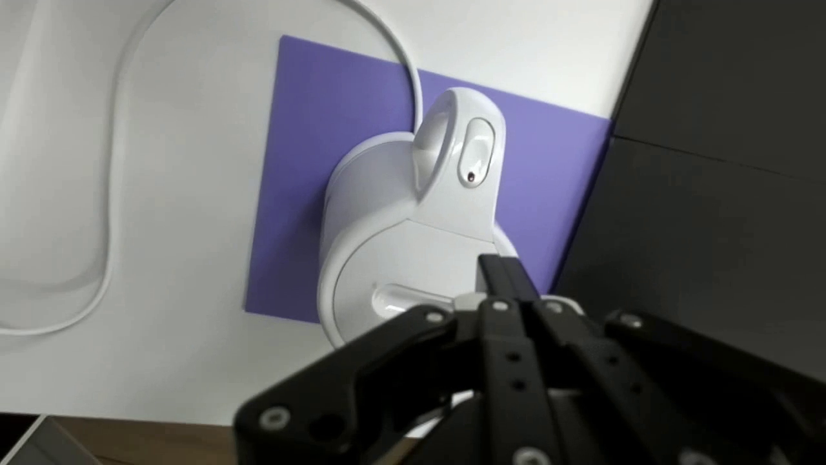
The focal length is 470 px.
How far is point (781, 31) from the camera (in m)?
0.40
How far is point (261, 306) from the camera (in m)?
0.46
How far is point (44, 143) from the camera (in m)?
0.39
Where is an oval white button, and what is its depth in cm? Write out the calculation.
Location: (478, 150)
Opposite edges: (469, 187), (484, 121)
Apparent span = sqrt((484 - 469)**2 + (187 - 121)**2) = 68 px
Actual span ~ 3.6 cm
Distance from the camera = focal length * actual span / apparent span = 470 * 3.6 / 68 = 24.9 cm
